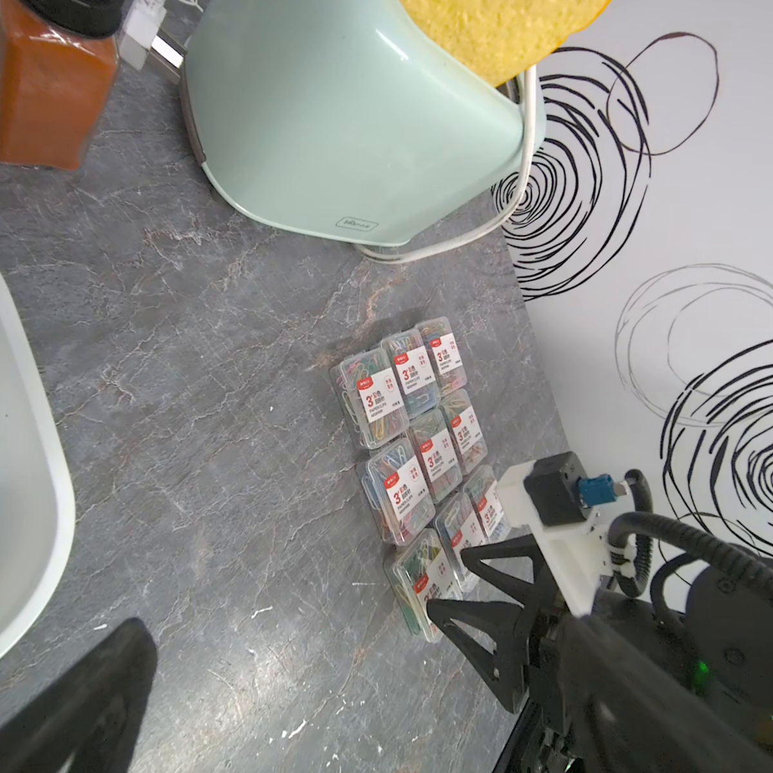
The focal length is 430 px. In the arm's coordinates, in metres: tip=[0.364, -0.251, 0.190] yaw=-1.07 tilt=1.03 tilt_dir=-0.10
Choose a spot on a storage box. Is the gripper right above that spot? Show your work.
Storage box: pixel (37, 429)
Spot straight below the gripper: (113, 582)
Error right in the image ≈ -0.052 m
Error up in the image ≈ 0.056 m
Image right, in the arm's axes = (cos(yaw), sin(yaw)) = (cos(-1.07), sin(-1.07)) = (0.480, -0.877)
Image up, in the arm's axes = (-sin(yaw), cos(yaw)) = (0.877, 0.480)
Move = error right × image right + error up × image up = -0.052 × (0.480, -0.877) + 0.056 × (0.877, 0.480) = (0.024, 0.072) m
Target = tip + move = (0.364, -0.251) + (0.024, 0.072) = (0.388, -0.179) m
Length of the move = √(0.024² + 0.072²) = 0.076 m
Lined up (within 0.02 m)? 0.076 ≥ 0.02, so no
